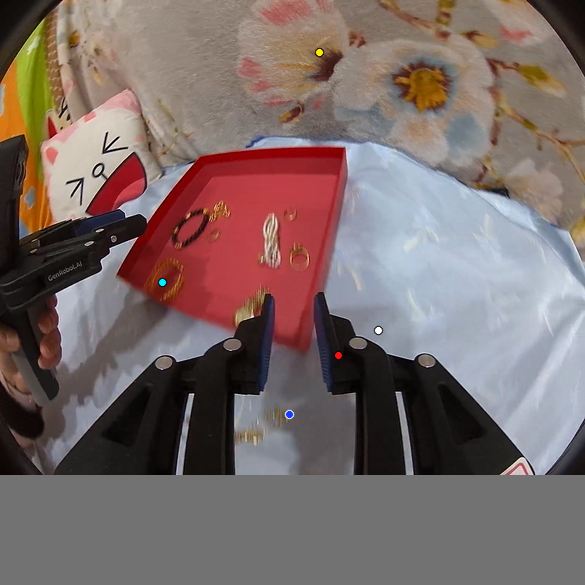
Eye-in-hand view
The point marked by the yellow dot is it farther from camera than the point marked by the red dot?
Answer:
yes
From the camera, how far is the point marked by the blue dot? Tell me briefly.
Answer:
It's roughly 14.5 cm from the lens.
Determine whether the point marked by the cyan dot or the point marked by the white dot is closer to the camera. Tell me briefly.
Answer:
Closer: the point marked by the white dot
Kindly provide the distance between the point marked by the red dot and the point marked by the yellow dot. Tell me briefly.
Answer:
That's roughly 30.3 cm.
